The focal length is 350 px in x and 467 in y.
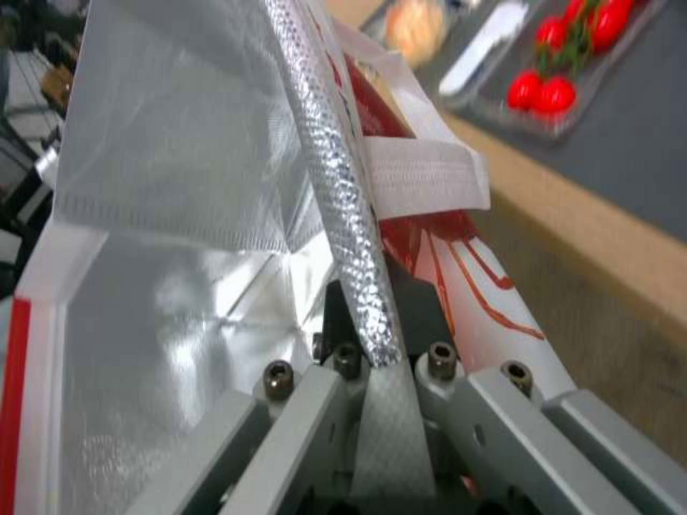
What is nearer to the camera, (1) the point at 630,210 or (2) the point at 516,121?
(1) the point at 630,210

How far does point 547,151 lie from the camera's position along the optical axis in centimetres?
30.5

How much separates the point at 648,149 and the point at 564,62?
4.02 inches

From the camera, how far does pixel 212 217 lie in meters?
0.26

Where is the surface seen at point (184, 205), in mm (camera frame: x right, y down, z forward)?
(-115, -29, 246)

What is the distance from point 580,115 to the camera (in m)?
0.30

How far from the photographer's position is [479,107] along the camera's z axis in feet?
1.22

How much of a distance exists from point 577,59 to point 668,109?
0.08 metres

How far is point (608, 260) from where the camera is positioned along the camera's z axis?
0.24 m

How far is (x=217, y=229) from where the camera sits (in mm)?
266

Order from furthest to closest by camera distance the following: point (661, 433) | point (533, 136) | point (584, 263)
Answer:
1. point (661, 433)
2. point (533, 136)
3. point (584, 263)

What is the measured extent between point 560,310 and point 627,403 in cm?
21.5

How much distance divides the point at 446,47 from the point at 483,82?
8.5 centimetres

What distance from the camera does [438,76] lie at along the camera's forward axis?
431 mm

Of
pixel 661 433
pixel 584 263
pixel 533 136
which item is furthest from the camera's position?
pixel 661 433

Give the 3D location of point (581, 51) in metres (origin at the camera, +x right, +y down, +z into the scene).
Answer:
(0.222, -0.147, 0.322)

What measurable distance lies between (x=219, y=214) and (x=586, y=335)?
0.95m

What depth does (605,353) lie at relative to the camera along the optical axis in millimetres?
834

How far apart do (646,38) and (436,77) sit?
0.20 metres

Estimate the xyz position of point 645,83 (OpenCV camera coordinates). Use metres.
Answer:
(0.255, -0.113, 0.290)

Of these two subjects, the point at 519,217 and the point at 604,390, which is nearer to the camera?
the point at 519,217

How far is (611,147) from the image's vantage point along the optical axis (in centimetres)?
27.9
